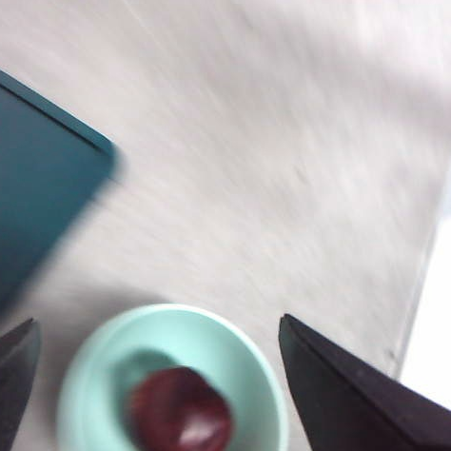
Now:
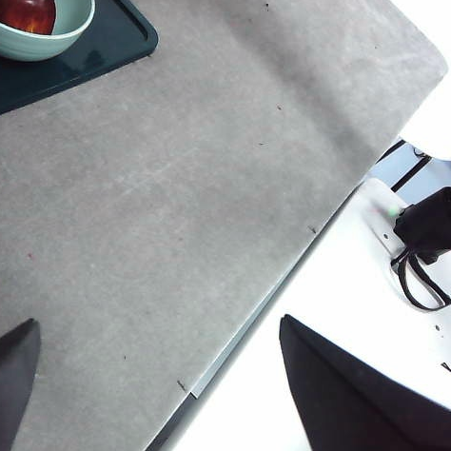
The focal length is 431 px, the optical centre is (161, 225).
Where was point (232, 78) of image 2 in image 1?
[230, 161]
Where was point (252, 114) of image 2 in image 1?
[268, 205]
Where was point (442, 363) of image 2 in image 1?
out of view
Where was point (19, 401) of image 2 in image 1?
on the gripper
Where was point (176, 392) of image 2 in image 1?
out of view
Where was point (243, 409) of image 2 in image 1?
out of view
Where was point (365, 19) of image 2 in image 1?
out of view
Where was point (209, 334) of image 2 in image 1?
out of view
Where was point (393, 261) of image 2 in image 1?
out of view
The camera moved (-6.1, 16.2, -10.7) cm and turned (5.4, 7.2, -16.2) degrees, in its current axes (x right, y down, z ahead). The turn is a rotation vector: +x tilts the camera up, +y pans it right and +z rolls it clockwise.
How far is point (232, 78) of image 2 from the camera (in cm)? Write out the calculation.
Same point in image 1: (230, 161)
Lens distortion: small
With the camera's turn undone = (230, 161) rotated by (-5.4, -7.2, 16.2) degrees = (185, 216)
Shift in y = 216 - 78 = 138 px
Pixels from centre = 216 - 225 = -9 px
Depth = (focal length * move down - pixels from centre * move ahead) / shift = (431 * 16.2 - (-9) * (-10.7)) / 138 = (6982.2 - 96.3) / 138 = 6885.9 / 138 = 49.9 cm
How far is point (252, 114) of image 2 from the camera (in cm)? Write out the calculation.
Same point in image 1: (268, 205)
Lens distortion: small
With the camera's turn undone = (268, 205) rotated by (-5.4, -7.2, 16.2) degrees = (208, 268)
Shift in y = 268 - 114 = 154 px
Pixels from centre = 268 - 225 = 43 px
Depth = (focal length * move down - pixels from centre * move ahead) / shift = (431 * 16.2 - 43 * (-10.7)) / 154 = (6982.2 - (-460.1)) / 154 = 7442.3 / 154 = 48.3 cm
